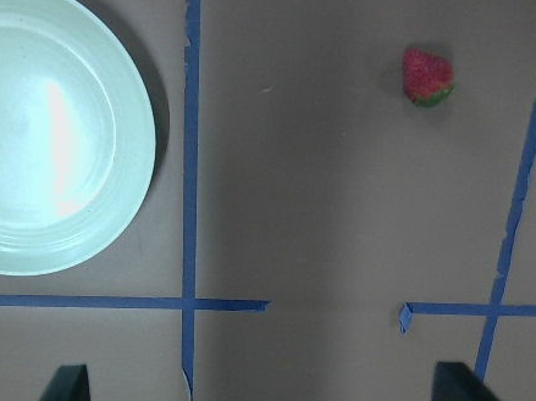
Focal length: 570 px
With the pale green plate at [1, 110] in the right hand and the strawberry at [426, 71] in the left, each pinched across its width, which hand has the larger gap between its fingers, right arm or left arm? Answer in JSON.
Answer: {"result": "right arm"}
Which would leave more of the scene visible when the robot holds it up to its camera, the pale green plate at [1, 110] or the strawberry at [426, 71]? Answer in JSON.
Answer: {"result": "the strawberry"}
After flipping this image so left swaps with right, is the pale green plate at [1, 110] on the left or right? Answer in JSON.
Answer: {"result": "right"}
